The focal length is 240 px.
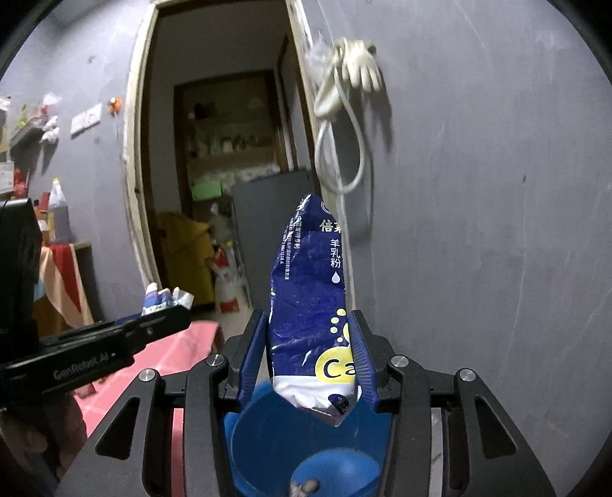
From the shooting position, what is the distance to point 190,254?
158.6 cm

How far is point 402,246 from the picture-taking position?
26.50 inches

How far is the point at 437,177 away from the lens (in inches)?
18.42

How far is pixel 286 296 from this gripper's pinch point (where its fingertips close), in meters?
0.02

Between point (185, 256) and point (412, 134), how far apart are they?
5.265 ft

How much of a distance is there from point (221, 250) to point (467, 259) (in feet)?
5.15

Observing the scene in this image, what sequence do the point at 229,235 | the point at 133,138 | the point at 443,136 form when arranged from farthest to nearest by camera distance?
the point at 229,235 > the point at 133,138 > the point at 443,136

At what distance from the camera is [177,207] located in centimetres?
177.5

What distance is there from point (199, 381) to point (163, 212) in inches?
77.07

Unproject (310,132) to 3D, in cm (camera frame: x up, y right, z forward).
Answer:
(47.4, 2.9, 83.0)

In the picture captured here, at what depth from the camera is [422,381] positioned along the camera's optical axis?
6.3 cm

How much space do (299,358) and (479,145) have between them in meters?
0.48

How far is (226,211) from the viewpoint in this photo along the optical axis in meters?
1.64

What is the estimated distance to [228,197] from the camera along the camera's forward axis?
5.376 feet

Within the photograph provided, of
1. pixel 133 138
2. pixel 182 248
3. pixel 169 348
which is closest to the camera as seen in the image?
pixel 169 348

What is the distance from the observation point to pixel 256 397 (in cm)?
33.8

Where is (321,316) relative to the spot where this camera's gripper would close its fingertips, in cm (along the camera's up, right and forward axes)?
(0.4, 0.8, -1.0)

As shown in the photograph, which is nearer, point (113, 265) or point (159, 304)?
point (159, 304)

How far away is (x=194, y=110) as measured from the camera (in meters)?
1.71

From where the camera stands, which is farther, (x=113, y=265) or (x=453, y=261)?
(x=113, y=265)

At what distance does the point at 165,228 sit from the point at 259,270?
36.42 inches

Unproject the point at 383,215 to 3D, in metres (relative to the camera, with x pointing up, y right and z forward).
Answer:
(0.132, 0.266, 0.747)

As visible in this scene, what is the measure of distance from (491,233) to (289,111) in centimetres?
183.0

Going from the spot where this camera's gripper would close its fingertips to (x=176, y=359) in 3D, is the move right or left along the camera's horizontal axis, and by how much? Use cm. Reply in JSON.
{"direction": "left", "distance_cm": 20.0}

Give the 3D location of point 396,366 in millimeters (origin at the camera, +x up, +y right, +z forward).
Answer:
(-40, 33, 73)

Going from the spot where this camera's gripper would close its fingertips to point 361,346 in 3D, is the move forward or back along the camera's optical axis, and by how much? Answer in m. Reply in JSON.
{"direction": "back", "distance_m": 0.038}
